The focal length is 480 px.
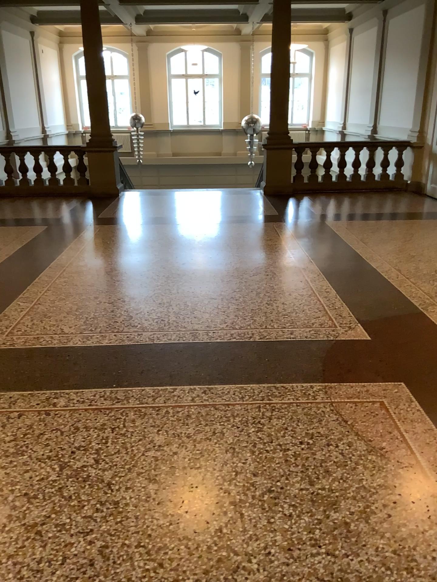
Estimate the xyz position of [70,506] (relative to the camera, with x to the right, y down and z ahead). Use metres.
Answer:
(-0.59, 0.89, 1.94)

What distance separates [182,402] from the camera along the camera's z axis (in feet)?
8.64

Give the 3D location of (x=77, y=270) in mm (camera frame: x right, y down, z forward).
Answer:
(-1391, -140, 4805)

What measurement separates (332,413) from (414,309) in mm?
1680

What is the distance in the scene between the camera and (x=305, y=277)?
4539 millimetres

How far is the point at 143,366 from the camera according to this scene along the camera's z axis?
3004 millimetres

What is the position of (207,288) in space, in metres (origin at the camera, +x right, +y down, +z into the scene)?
(-0.09, 0.04, 4.30)

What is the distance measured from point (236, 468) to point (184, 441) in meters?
0.31

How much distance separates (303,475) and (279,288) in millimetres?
2332

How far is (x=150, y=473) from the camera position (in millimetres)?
2117

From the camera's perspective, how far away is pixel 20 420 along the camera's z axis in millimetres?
2486

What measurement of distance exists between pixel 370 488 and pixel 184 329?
5.95ft

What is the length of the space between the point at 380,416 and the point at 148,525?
1.30 metres

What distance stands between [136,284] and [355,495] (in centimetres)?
291

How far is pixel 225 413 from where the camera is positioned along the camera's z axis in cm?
254

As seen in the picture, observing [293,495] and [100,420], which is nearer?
[293,495]

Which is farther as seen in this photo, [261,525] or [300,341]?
[300,341]

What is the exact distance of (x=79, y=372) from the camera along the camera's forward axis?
2.93m

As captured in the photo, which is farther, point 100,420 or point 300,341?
point 300,341

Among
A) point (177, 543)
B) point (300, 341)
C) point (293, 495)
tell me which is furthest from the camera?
point (300, 341)

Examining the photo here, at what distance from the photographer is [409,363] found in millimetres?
2986

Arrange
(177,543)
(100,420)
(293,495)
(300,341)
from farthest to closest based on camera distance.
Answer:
(300,341) → (100,420) → (293,495) → (177,543)

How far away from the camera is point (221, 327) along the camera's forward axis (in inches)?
140
